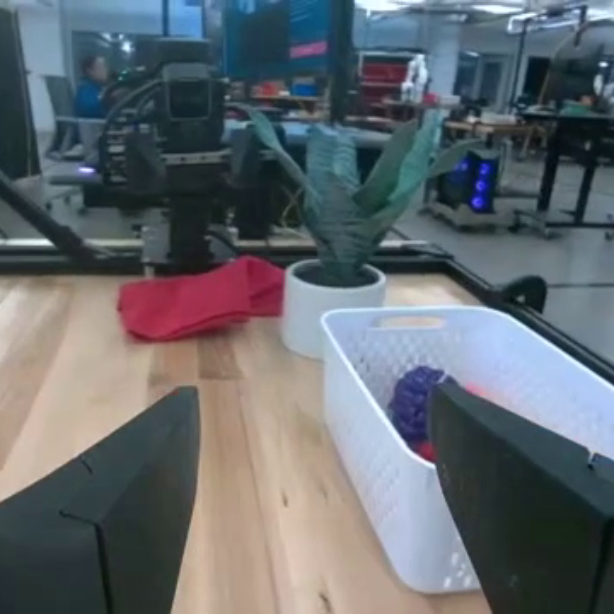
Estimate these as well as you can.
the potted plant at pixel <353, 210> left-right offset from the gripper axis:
67 millimeters to the right
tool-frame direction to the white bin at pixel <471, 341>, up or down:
down
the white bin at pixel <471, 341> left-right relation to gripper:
right
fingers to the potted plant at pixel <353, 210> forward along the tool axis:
378 millimeters
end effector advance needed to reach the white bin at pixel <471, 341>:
303 millimeters
